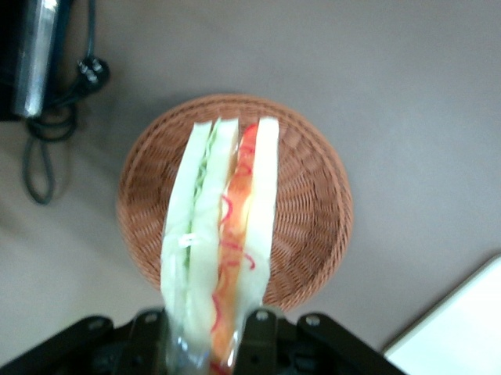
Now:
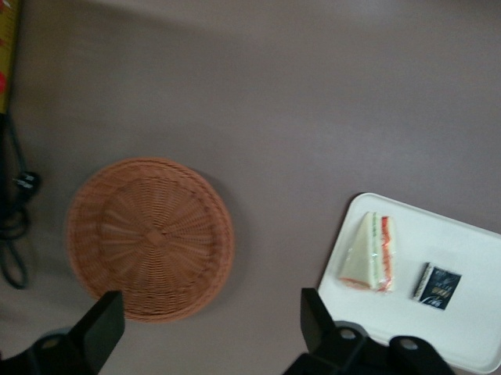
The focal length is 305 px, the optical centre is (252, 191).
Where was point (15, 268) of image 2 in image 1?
[41, 178]
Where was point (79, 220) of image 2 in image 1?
[149, 152]
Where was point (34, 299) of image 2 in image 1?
[52, 222]
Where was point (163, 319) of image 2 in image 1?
hidden
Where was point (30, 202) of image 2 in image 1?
[86, 101]
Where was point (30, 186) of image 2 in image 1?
[95, 80]
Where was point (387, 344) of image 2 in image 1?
out of view
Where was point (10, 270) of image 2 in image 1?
[35, 178]
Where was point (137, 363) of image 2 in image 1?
hidden
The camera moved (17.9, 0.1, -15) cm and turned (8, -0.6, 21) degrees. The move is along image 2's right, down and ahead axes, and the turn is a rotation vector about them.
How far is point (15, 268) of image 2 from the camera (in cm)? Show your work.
In image 1: (41, 178)
Lens distortion: small
Corrected for the turn = (41, 178) rotated by (-8, 0.6, -21) degrees = (58, 297)
Shift in x = 58 − 15 = 43 px
Pixels from centre = 58 − 252 = -194 px
Depth = (focal length × move right − pixels from centre × move ahead) / shift = (305 × 17.9 − (-194) × (-15)) / 43 = (5459.5 − 2910) / 43 = 2549.5 / 43 = 59.3 cm
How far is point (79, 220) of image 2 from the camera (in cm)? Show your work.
In image 1: (149, 152)
Lens distortion: small
Corrected for the turn = (149, 152) rotated by (-8, 0.6, -21) degrees = (153, 233)
Shift in x = 153 − 79 = 74 px
Pixels from centre = 153 − 252 = -99 px
Depth = (focal length × move right − pixels from centre × move ahead) / shift = (305 × 17.9 − (-99) × (-15)) / 74 = (5459.5 − 1485) / 74 = 3974.5 / 74 = 53.7 cm
